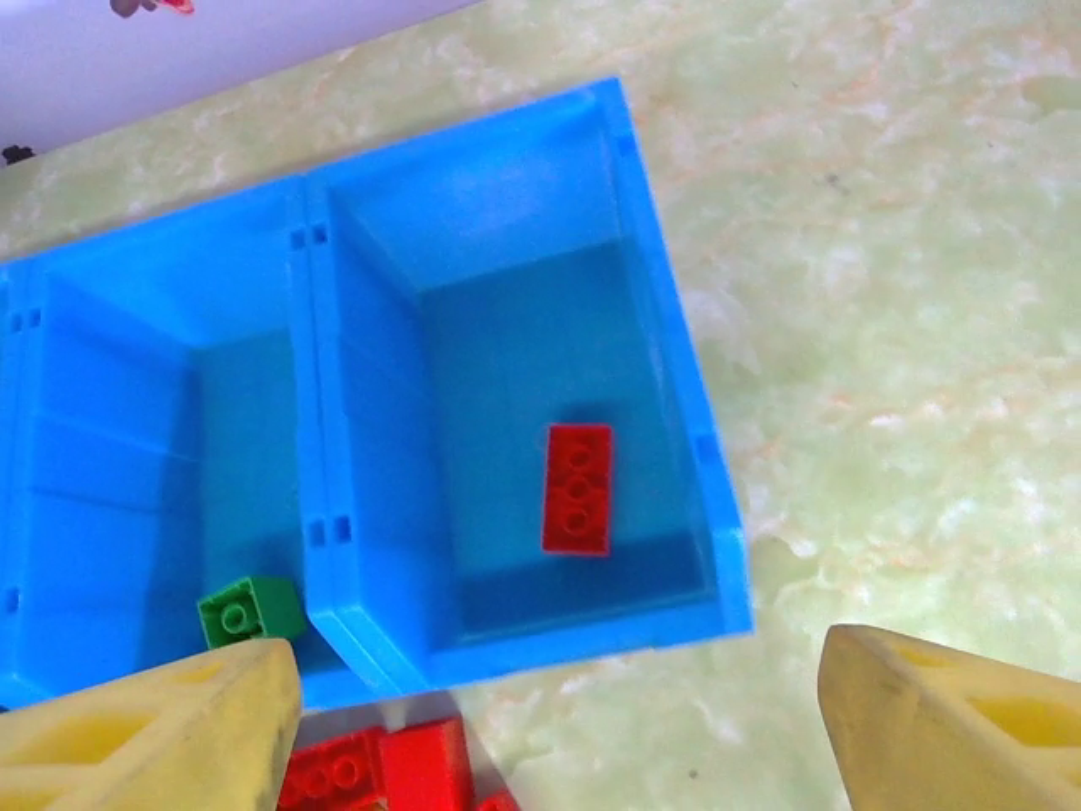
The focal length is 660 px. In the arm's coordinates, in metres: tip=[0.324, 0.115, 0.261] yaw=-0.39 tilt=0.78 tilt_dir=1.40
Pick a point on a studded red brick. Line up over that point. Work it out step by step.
Studded red brick: at (576, 489)
Going straight down, the gripper lands at: (658, 635)
Error right in the picture ≈ -0.037 m
Error up in the picture ≈ 0.070 m
Picture right, in the arm's axes = (cos(yaw), sin(yaw)) = (cos(-0.39), sin(-0.39)) = (0.925, -0.380)
Picture up, in the arm's axes = (-sin(yaw), cos(yaw)) = (0.380, 0.925)
Move = error right * picture right + error up * picture up = -0.037 * (0.925, -0.380) + 0.070 * (0.380, 0.925) = (-0.008, 0.079) m
Goal = tip + move = (0.324, 0.115) + (-0.008, 0.079) = (0.316, 0.194) m
Distance to move = sqrt((-0.008)^2 + 0.079^2) = 0.079 m
Lined up before the move (within 0.02 m)? 0.079 >= 0.02, so no
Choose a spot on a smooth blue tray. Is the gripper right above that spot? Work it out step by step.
Smooth blue tray: at (676, 338)
Going straight down, the gripper lands at: (658, 635)
Error right in the picture ≈ 0.020 m
Error up in the picture ≈ 0.108 m
Picture right, in the arm's axes = (cos(yaw), sin(yaw)) = (cos(-0.39), sin(-0.39)) = (0.925, -0.380)
Picture up, in the arm's axes = (-sin(yaw), cos(yaw)) = (0.380, 0.925)
Move = error right * picture right + error up * picture up = 0.020 * (0.925, -0.380) + 0.108 * (0.380, 0.925) = (0.060, 0.092) m
Goal = tip + move = (0.324, 0.115) + (0.060, 0.092) = (0.384, 0.207) m
Distance to move = sqrt(0.060^2 + 0.092^2) = 0.110 m
Lined up (within 0.02 m)? 0.110 >= 0.02, so no
